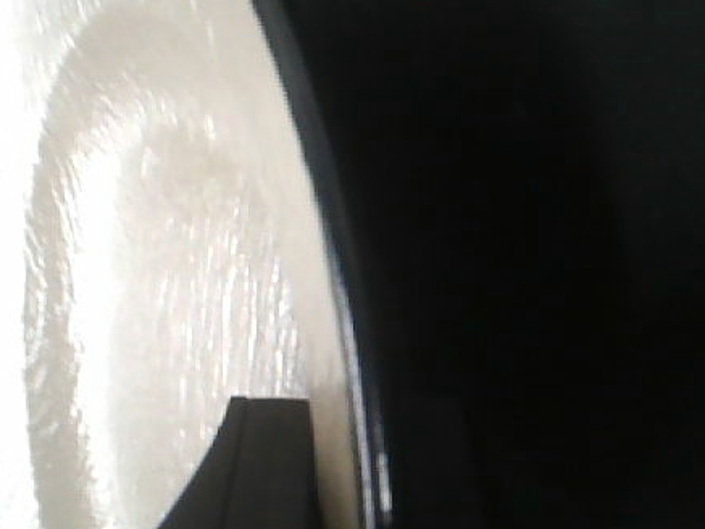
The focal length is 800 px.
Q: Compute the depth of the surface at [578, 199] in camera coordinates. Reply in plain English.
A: Roughly 139 millimetres from the viewpoint.
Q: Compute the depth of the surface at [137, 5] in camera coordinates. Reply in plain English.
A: Roughly 150 millimetres from the viewpoint.
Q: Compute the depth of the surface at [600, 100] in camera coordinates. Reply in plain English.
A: Roughly 134 millimetres from the viewpoint.
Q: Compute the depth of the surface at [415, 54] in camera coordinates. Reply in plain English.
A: Roughly 160 millimetres from the viewpoint.
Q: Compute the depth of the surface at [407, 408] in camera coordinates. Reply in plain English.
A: Roughly 89 millimetres from the viewpoint.
